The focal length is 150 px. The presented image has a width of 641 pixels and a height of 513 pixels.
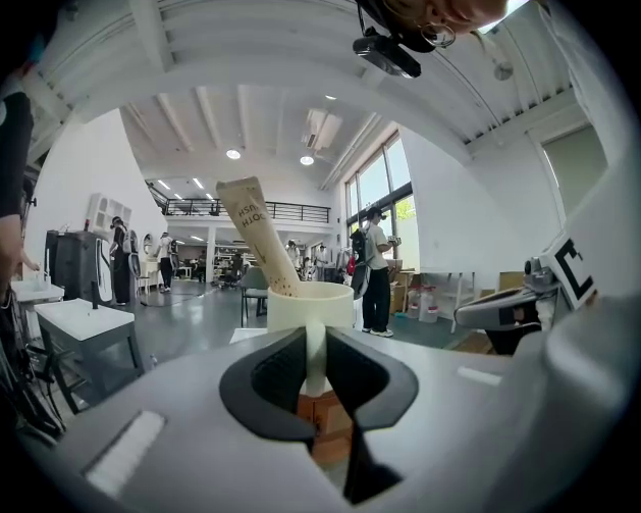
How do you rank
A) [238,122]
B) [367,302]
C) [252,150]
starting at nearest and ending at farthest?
1. [367,302]
2. [238,122]
3. [252,150]

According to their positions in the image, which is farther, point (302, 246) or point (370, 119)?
point (302, 246)

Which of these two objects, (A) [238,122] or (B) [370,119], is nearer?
(B) [370,119]

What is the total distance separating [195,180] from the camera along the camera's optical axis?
19.126 feet

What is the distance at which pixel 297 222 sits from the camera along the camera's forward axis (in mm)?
6626

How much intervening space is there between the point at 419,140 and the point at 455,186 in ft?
4.560

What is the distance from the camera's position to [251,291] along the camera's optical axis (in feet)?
6.368

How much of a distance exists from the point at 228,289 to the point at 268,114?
243.30 inches

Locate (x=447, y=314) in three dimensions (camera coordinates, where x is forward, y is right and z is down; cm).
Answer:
(189.5, 194.5, 89.6)

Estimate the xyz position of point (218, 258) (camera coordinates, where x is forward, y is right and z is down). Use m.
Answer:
(5.707, -4.225, 0.099)

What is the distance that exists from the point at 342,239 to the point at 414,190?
11.697 ft

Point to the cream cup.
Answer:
(311, 302)

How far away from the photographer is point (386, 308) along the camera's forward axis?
1.755 m

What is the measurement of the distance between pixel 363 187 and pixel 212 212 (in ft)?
20.415

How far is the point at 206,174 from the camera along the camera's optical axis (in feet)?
18.044

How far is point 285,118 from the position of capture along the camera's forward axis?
4.300 metres

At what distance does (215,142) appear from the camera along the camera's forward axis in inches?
189.59

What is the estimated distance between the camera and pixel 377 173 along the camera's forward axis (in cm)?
437.0
